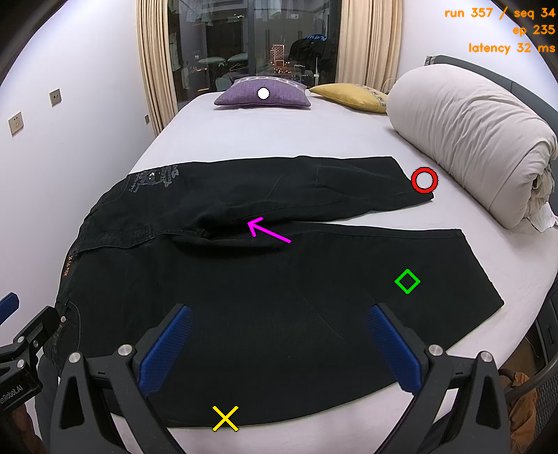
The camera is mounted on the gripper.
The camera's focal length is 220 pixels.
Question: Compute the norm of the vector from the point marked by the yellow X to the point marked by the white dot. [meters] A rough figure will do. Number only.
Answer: 1.02

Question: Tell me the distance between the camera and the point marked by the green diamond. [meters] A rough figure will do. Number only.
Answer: 0.24

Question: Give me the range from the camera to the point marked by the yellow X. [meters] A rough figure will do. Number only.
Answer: 0.13

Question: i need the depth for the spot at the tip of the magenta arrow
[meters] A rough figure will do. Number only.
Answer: 0.28

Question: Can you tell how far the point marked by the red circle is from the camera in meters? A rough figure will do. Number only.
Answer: 0.44

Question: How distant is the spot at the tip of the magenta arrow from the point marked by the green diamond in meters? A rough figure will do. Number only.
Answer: 0.22

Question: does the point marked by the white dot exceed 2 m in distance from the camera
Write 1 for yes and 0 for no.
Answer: 0

